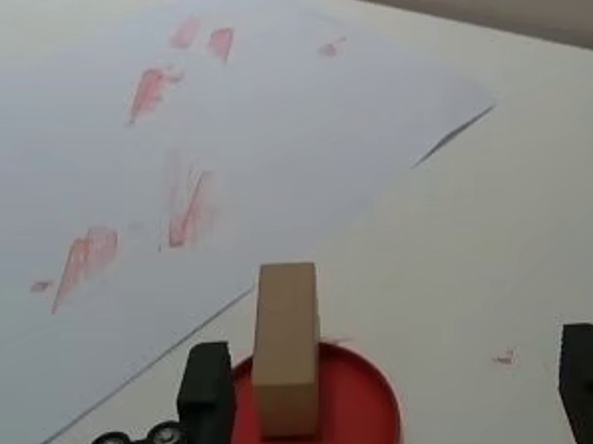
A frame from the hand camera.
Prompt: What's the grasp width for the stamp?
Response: Approx. 2cm

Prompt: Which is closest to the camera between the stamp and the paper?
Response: The stamp

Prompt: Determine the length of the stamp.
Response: Approx. 5cm

